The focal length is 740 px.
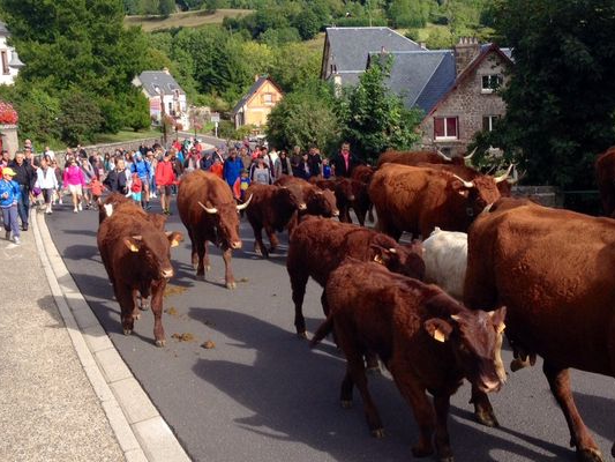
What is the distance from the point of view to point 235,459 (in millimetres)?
5837

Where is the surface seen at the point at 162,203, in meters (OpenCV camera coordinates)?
(-4.22, -0.79, 21.41)

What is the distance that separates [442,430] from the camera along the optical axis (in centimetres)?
551

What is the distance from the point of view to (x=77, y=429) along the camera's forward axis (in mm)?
6575

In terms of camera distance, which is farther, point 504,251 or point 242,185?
point 242,185

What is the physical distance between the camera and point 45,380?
7.88 m

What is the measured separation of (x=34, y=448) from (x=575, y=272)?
15.0ft

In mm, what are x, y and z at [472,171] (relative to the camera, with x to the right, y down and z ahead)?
(2770, -998, 12406)

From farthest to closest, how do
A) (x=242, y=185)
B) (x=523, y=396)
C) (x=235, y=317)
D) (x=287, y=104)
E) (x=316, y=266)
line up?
(x=287, y=104)
(x=242, y=185)
(x=235, y=317)
(x=316, y=266)
(x=523, y=396)

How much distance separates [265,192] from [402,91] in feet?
30.7

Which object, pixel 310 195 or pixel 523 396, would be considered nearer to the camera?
pixel 523 396

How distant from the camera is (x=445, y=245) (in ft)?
27.7

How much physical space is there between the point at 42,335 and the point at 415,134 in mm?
14354

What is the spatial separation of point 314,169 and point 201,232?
24.3 feet

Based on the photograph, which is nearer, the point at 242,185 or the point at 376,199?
the point at 376,199

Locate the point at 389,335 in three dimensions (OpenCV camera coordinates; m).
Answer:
(0.64, 0.82, 5.79)

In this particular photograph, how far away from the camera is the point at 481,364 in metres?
4.87

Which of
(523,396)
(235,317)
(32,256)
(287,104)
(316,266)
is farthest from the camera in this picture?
(287,104)

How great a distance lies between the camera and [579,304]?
4979 mm

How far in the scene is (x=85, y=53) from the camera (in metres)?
47.5

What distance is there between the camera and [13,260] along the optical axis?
1465 centimetres

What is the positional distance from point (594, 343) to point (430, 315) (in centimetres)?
114

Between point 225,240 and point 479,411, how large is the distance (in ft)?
21.0
